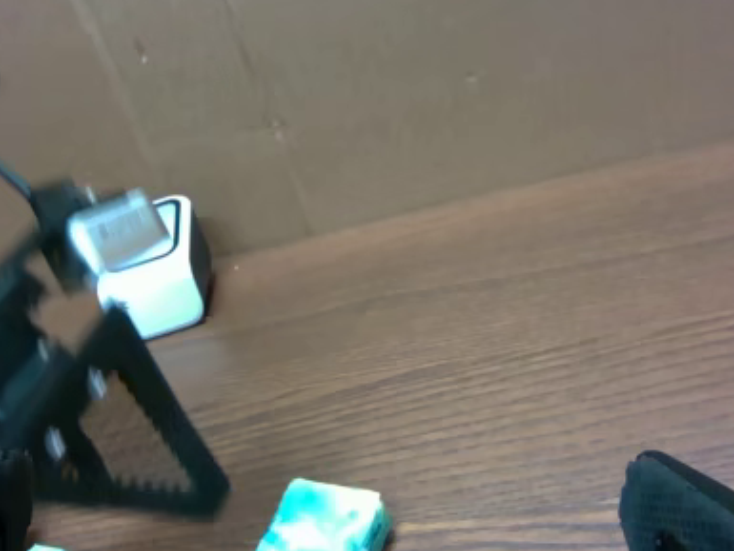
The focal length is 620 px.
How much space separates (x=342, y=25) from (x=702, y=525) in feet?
1.74

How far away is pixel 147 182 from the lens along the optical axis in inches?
25.25

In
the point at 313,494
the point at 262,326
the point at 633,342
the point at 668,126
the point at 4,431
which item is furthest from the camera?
the point at 668,126

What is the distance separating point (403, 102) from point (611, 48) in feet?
0.59

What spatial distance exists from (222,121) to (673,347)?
0.44 meters

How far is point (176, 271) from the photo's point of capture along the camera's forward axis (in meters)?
0.53

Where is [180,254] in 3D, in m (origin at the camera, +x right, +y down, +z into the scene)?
(-0.165, -0.019, 0.538)

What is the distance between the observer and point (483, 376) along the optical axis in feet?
1.27

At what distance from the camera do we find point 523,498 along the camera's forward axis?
305mm

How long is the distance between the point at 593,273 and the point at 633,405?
0.13 metres

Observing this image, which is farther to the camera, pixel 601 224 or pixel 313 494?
pixel 601 224

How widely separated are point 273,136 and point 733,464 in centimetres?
45.9

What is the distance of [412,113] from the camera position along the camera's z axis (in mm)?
574

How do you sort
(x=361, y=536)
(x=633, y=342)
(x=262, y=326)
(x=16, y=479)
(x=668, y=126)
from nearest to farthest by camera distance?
(x=16, y=479)
(x=361, y=536)
(x=633, y=342)
(x=262, y=326)
(x=668, y=126)

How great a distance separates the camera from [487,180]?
0.60 m

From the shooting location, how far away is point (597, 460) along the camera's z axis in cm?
31.1

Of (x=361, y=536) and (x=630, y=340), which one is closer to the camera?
(x=361, y=536)

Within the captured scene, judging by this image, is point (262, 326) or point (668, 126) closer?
point (262, 326)

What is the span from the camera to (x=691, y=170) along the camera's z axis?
53.2 cm

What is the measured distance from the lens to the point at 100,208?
25.0 cm

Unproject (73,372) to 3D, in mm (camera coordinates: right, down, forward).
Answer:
(-98, 32, 202)

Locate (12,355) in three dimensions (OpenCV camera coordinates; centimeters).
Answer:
(-12.4, 2.8, 20.9)

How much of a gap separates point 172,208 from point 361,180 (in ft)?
0.61
